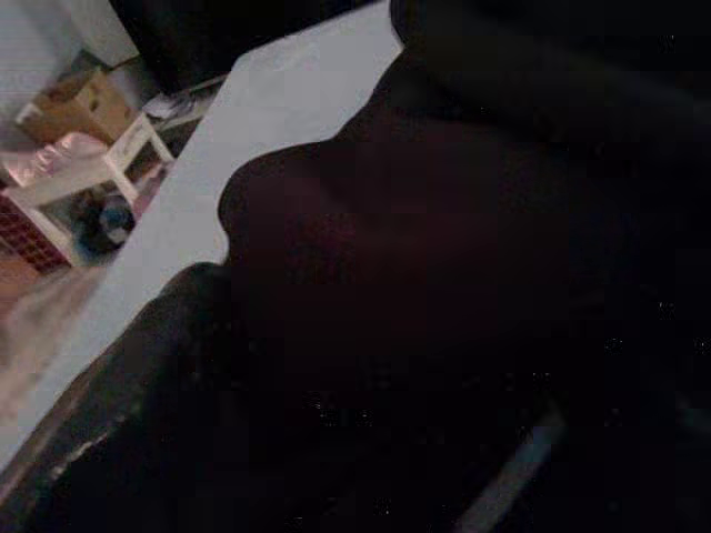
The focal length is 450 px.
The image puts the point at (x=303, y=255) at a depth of six centimetres.
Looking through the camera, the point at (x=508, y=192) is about six centimetres away.
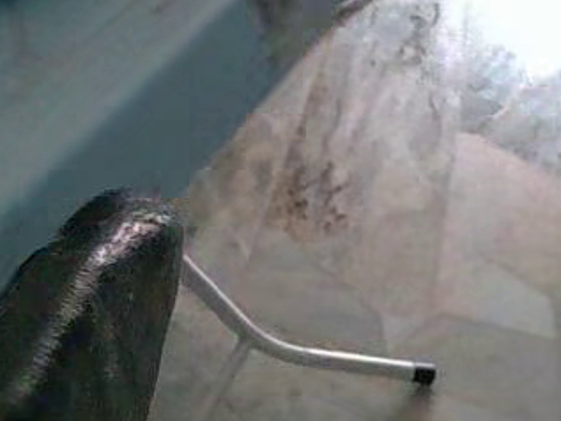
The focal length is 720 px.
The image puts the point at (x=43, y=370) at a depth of six centimetres.
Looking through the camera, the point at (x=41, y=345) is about seven centimetres away.
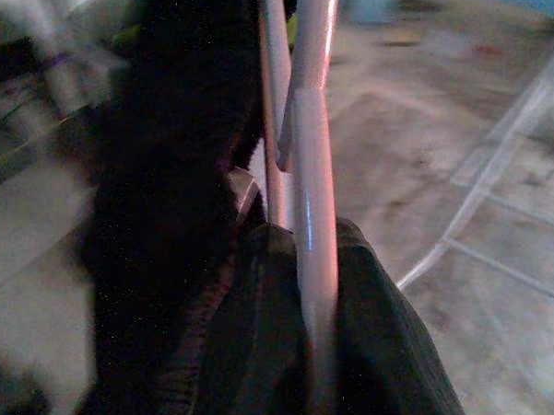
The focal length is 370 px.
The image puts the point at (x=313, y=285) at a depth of six centimetres.
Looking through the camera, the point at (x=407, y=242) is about ninety-nine centimetres away.
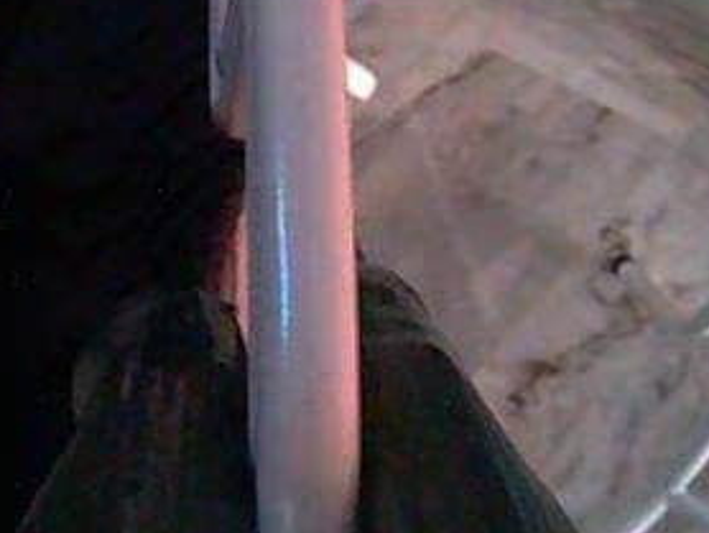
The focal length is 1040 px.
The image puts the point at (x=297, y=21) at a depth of seven centimetres.
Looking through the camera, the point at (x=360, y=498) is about seven centimetres away.
